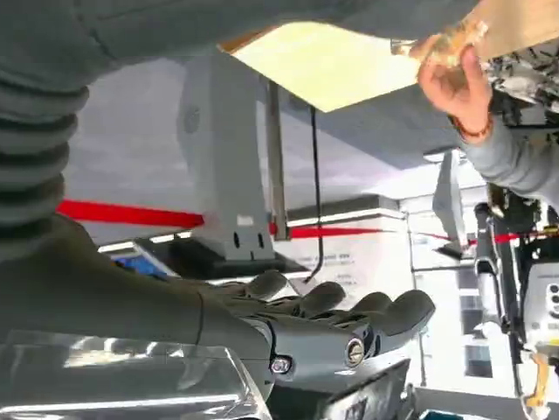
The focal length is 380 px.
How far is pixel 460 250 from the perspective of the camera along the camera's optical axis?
3.246 meters

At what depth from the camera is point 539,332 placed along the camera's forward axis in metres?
1.436

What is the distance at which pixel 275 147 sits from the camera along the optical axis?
5.121 ft

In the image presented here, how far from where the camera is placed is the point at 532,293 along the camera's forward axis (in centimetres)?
147.5

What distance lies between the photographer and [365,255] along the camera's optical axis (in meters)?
5.328

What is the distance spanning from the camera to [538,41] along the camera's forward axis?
46.4cm

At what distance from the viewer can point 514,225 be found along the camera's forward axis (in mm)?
1533

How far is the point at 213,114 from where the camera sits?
1.190 m

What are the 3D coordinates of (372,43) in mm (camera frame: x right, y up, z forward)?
(116, 206, 459)

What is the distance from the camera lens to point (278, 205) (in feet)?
5.023
